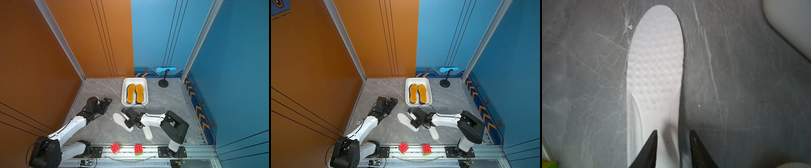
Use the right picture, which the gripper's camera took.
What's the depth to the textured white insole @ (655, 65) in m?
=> The range from the camera to the textured white insole @ (655, 65) is 0.119 metres.
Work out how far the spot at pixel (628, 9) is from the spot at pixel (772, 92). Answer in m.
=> A string stretched from the spot at pixel (628, 9) to the spot at pixel (772, 92) would measure 0.209 metres.
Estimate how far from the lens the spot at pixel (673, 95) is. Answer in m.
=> The distance from the camera to the spot at pixel (673, 95) is 0.114 metres.
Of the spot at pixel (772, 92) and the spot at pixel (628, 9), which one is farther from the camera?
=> From the camera's viewpoint, the farther of the spot at pixel (628, 9) and the spot at pixel (772, 92) is the spot at pixel (628, 9).
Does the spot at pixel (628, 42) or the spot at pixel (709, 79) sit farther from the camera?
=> From the camera's viewpoint, the farther of the spot at pixel (628, 42) and the spot at pixel (709, 79) is the spot at pixel (628, 42).
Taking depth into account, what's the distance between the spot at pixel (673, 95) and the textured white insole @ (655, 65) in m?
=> The spot at pixel (673, 95) and the textured white insole @ (655, 65) are 0.042 metres apart.
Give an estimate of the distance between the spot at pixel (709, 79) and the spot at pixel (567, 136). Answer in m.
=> The spot at pixel (709, 79) and the spot at pixel (567, 136) are 0.207 metres apart.
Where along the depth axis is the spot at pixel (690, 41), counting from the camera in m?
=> Relative to the camera, the spot at pixel (690, 41) sits at a depth of 0.121 metres.
